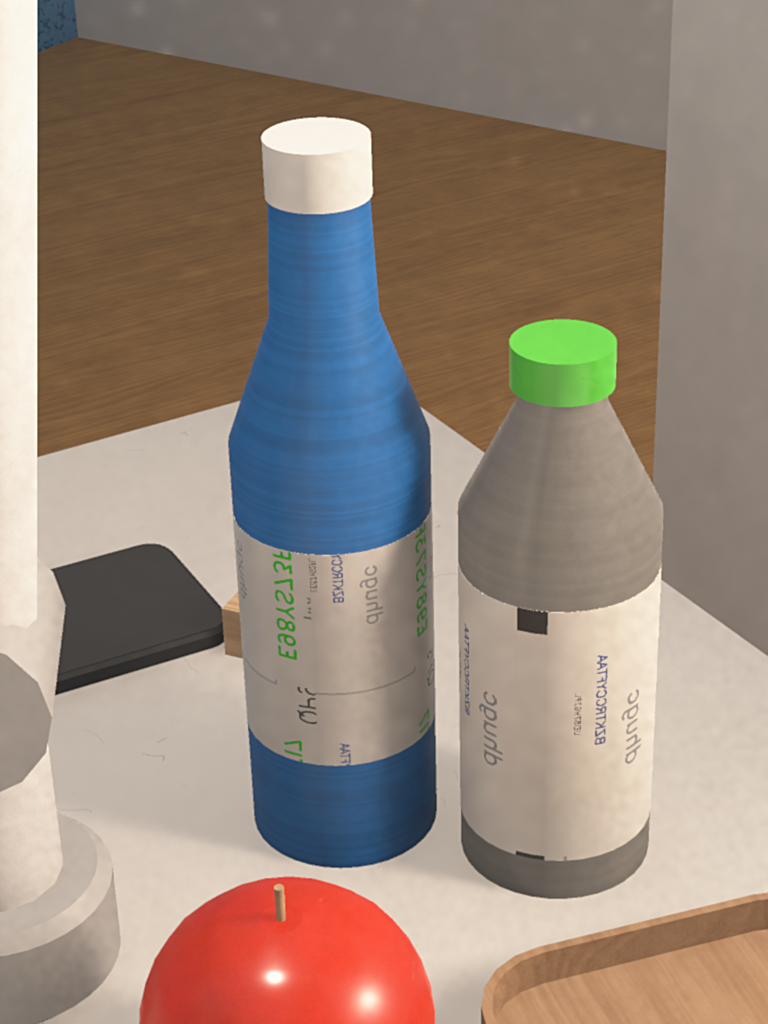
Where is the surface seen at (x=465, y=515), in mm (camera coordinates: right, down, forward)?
(24, 1, 610)

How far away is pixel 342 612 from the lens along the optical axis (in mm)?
619

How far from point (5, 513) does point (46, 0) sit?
386.7 cm

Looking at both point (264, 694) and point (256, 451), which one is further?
point (264, 694)

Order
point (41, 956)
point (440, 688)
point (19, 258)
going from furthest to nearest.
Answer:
point (440, 688)
point (41, 956)
point (19, 258)

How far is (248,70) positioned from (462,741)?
3.591 metres

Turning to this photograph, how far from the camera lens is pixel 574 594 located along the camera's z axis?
1.957ft

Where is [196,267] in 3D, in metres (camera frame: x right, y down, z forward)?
(-0.289, -0.377, 3.256)

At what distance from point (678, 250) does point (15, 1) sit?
24.39 inches

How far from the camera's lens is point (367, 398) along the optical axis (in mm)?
598

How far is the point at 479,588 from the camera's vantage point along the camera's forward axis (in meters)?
0.610

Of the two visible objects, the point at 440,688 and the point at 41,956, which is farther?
the point at 440,688

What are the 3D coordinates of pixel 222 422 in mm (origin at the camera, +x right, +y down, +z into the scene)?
(-72, -40, 939)

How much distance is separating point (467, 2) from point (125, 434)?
116.90 inches

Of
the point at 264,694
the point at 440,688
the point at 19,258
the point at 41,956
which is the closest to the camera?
the point at 19,258

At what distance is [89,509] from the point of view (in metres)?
0.873

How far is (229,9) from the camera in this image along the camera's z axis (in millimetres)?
4072

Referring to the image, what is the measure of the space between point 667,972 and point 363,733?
0.114 meters

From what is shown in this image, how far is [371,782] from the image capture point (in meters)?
0.652

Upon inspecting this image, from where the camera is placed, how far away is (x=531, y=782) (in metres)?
0.630

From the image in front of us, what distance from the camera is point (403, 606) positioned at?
0.628 metres

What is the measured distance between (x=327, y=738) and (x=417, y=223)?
2801 millimetres

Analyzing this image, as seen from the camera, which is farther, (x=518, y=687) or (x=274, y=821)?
(x=274, y=821)
